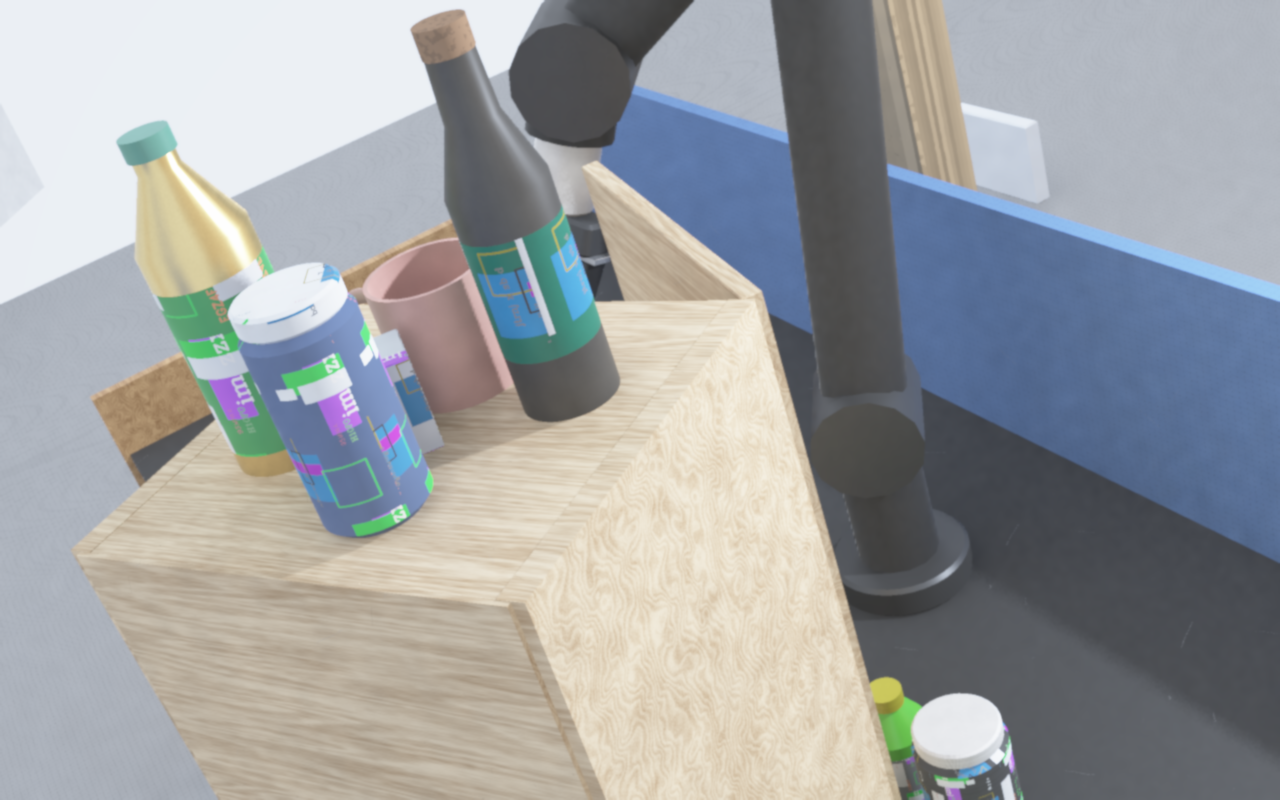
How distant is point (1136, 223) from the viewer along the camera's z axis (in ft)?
11.236

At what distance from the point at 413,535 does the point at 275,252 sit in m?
4.183

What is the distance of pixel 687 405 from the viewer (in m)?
0.859

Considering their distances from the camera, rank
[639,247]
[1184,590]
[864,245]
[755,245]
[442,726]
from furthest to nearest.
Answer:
[755,245] > [1184,590] > [864,245] > [639,247] > [442,726]

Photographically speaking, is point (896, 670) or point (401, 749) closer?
point (401, 749)

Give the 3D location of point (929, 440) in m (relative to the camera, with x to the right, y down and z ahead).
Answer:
(0.341, 0.048, 1.783)

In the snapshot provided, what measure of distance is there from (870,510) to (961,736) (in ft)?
1.206

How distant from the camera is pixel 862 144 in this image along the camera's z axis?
1306 mm

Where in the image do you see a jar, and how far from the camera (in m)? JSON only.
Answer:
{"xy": [963, 751], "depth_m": 1.158}

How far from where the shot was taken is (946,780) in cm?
116.9

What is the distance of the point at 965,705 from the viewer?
119.8cm

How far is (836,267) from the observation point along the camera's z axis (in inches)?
53.73

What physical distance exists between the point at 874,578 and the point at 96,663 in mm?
2095

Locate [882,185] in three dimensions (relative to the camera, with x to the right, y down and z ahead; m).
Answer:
(0.214, -0.190, 1.339)

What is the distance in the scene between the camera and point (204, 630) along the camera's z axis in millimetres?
878

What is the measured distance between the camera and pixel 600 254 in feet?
4.684

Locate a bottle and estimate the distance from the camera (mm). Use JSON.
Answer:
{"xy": [515, 235], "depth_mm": 808}

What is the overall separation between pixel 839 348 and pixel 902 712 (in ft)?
1.128

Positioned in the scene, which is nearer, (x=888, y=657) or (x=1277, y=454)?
(x=1277, y=454)
